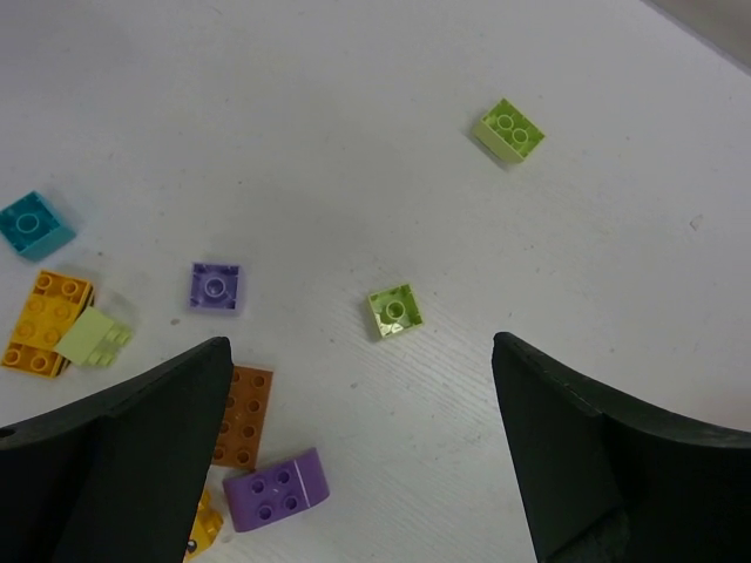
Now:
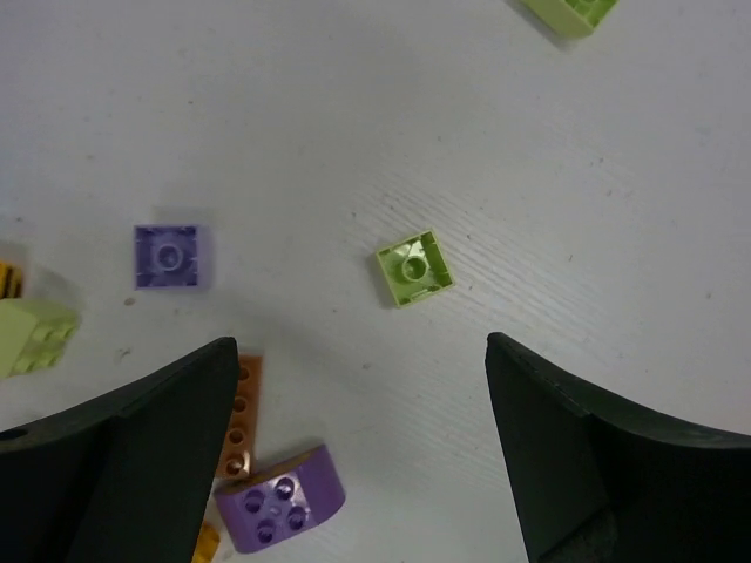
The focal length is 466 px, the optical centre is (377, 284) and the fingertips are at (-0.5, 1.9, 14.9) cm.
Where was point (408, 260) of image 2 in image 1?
[391, 304]
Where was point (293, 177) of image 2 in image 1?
[310, 240]
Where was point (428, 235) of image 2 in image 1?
[406, 286]
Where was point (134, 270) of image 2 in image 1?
[188, 294]
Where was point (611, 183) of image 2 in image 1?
[539, 263]
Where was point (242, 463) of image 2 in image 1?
[250, 455]
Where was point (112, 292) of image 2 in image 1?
[162, 313]
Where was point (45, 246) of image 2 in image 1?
[115, 275]
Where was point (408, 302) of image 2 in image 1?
[389, 336]
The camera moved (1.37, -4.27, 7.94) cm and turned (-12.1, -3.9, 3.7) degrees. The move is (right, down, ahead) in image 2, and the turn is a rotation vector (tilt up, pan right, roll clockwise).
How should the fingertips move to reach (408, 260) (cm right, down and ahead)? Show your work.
In image 1: (391, 304)
Lens distortion: small
Without the rotation = (391, 304) rotated by (12.1, 3.9, -3.7) degrees = (421, 203)
Disparity in y = 203 - 260 = -57 px
Pixels from centre = 203 - 284 = -81 px
Depth = (focal length * move down - pixels from centre * move ahead) / disparity = (466 * (-4.27) - (-81) * 7.94) / (-57) = (-1989.82 - (-643.14)) / (-57) = -1346.68 / (-57) = 23.6 cm
Right of the camera = (x - centre x) * depth / focal length = (408 - 377) * 23.6 / 466 = 1.6 cm
Down from the camera = (y - centre y) * depth / focal length = (260 - 284) * 23.6 / 466 = -1.2 cm
From the fingertips = (right, down, depth) - fingertips = (1.6, -1.2, 23.6) - (-0.5, 1.9, 14.9) = (2.1, -3.1, 8.7) cm
Between the fingers? no
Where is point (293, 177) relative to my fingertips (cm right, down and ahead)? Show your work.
In image 1: (310, 240)
Lens distortion: small
Without the rotation = (310, 240) rotated by (12.1, 3.9, -3.7) degrees = (334, 142)
Disparity in x = 334 - 293 = 41 px
Pixels from centre = 334 - 377 = -43 px
Depth = (focal length * move right - pixels from centre * move ahead) / disparity = (466 * 1.37 - (-43) * 7.94) / 41 = (638.42 - (-341.42)) / 41 = 979.84 / 41 = 23.9 cm
Right of the camera = (x - centre x) * depth / focal length = (293 - 377) * 23.9 / 466 = -4.3 cm
Down from the camera = (y - centre y) * depth / focal length = (177 - 284) * 23.9 / 466 = -5.5 cm
From the fingertips = (right, down, depth) - fingertips = (-4.3, -5.5, 23.9) - (-0.5, 1.9, 14.9) = (-3.8, -7.4, 9.0) cm
Between the fingers? no
